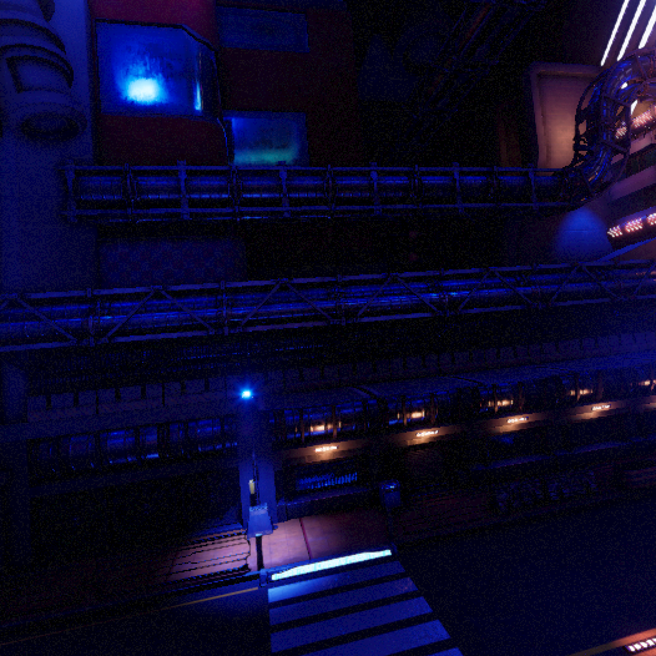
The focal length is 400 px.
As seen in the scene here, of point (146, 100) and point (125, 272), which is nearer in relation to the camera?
point (125, 272)

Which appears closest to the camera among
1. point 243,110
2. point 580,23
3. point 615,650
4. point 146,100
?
point 615,650

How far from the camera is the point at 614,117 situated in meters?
25.0

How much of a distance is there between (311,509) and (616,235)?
32498 millimetres

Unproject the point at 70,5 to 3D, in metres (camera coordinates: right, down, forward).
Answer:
(-13.02, -16.37, 20.30)

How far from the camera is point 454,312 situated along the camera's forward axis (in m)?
18.6

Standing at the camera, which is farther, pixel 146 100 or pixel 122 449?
pixel 146 100

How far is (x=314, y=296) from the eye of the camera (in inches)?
725

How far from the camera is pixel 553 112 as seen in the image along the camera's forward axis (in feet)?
107

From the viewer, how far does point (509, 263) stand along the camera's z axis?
30540mm

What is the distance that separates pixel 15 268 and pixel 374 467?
59.8 ft

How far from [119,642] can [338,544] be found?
7.38m

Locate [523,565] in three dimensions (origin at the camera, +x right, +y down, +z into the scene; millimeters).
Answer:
(6463, 7823, 13147)

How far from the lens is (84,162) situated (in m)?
20.2

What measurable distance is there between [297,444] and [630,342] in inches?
760

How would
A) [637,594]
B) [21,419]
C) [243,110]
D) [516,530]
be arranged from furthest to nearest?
[243,110], [21,419], [516,530], [637,594]

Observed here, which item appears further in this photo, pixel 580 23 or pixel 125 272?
pixel 580 23

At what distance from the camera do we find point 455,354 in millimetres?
20006

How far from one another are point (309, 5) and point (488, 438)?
35888 millimetres

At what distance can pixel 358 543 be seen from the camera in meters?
15.4

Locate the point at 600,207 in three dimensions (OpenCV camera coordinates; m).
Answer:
(23.22, -10.26, 32.86)

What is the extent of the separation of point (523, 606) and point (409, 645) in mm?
3530

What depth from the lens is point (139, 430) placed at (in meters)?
17.3
